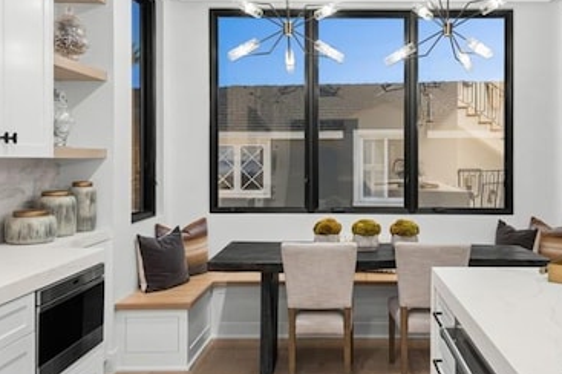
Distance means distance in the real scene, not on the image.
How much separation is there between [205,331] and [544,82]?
3.43m

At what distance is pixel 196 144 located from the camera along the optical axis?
4900 mm

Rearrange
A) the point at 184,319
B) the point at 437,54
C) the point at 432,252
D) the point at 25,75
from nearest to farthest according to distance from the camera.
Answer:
the point at 25,75 < the point at 432,252 < the point at 184,319 < the point at 437,54

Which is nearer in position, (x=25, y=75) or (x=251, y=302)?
(x=25, y=75)

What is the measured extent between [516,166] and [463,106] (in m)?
0.70

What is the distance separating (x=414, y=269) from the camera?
10.6 feet

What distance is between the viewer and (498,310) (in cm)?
140

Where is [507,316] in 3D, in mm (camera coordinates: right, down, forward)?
(569, 326, 1346)

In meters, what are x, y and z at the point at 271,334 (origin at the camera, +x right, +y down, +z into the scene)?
(-0.04, 0.94, 3.65)

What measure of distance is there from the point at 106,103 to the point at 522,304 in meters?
2.83

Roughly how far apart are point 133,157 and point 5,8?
1.99m

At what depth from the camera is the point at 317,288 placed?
10.9ft

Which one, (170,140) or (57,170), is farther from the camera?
(170,140)

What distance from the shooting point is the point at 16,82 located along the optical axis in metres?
2.59

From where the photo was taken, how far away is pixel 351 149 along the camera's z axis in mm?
4836

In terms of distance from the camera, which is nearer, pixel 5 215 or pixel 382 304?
pixel 5 215

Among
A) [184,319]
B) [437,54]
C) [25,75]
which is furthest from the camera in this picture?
[437,54]

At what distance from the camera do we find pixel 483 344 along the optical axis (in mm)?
1256

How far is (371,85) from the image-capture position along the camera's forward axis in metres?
4.77

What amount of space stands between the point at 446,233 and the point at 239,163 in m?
1.90

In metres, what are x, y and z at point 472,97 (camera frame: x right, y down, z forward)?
(1.68, -0.79, 4.67)

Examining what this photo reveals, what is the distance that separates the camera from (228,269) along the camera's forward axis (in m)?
3.43

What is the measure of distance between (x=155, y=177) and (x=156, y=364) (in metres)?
1.47
